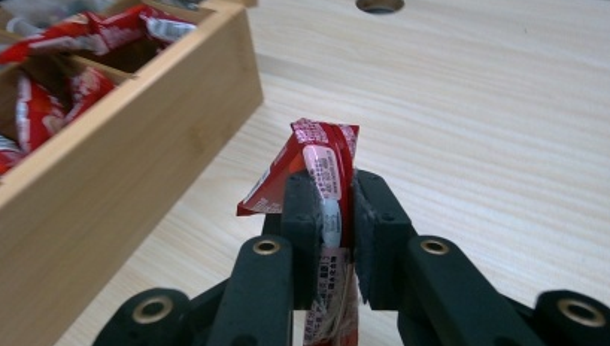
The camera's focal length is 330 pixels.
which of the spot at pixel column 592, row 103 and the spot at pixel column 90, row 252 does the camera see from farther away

The spot at pixel column 592, row 103.

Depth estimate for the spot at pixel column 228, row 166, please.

0.215 m.

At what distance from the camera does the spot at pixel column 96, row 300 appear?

0.165 m.

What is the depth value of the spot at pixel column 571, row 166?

0.197 m.

